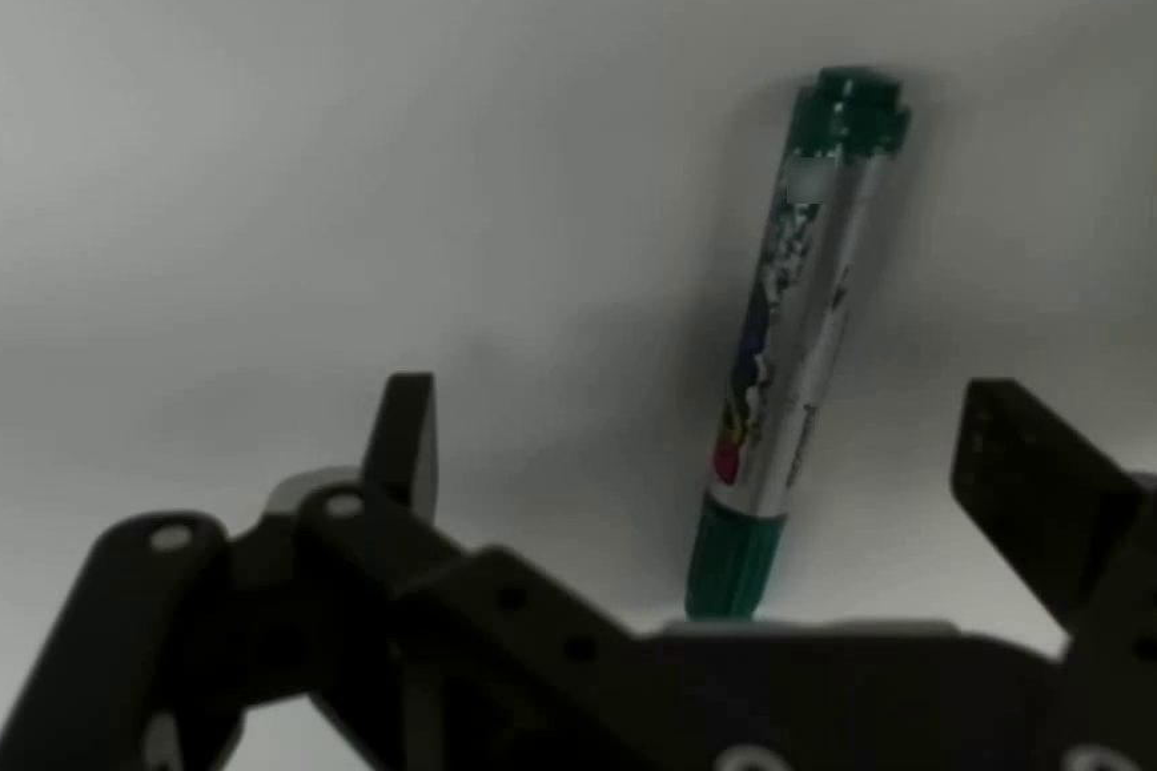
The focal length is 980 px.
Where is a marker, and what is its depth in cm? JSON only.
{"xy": [854, 116], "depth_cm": 16.6}
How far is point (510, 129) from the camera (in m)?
0.18
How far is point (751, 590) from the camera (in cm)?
20.3
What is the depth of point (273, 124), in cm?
18.6
